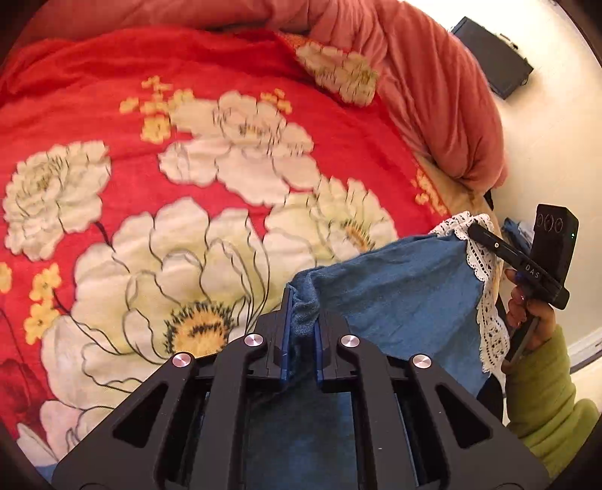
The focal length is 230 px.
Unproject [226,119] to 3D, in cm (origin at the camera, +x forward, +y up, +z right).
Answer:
(20.6, 12.5, -7.5)

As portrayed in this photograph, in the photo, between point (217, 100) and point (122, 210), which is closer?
point (122, 210)

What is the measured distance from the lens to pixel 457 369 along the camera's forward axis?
16.4 cm

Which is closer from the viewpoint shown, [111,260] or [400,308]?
[111,260]

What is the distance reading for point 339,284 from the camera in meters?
0.137

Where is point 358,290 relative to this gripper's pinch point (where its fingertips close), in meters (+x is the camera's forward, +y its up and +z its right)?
(0.015, 0.003, 0.038)

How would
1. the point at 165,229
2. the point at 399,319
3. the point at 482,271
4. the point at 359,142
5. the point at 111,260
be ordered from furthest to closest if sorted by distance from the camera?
the point at 359,142, the point at 482,271, the point at 399,319, the point at 165,229, the point at 111,260

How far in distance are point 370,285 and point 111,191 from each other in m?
0.194

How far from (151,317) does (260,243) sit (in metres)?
0.086

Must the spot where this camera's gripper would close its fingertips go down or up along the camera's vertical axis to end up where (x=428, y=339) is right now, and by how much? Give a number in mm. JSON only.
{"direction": "down", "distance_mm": 43}

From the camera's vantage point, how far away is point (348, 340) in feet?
0.259

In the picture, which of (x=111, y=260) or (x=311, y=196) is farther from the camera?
(x=311, y=196)

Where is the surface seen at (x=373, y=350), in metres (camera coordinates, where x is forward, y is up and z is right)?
(0.074, -0.039, 0.026)

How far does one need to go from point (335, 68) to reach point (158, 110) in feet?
0.967

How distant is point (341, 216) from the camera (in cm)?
21.2

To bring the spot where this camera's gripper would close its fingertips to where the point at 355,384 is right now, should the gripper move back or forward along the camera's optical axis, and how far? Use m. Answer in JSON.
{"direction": "back", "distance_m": 0.066}

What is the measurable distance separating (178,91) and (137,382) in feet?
0.906

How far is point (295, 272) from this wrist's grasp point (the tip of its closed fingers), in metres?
0.031

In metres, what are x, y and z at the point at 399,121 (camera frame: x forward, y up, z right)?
(0.443, 0.273, 0.227)

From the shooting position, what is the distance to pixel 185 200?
0.145 metres

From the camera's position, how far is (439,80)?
34.7cm

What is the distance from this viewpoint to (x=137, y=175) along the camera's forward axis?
5.28 inches

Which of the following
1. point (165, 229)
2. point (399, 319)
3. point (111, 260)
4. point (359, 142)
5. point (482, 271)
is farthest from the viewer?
point (359, 142)

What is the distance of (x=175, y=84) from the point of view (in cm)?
20.0

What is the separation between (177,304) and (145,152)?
0.408ft

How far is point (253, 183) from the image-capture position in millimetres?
182

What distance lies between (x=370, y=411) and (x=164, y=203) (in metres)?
0.158
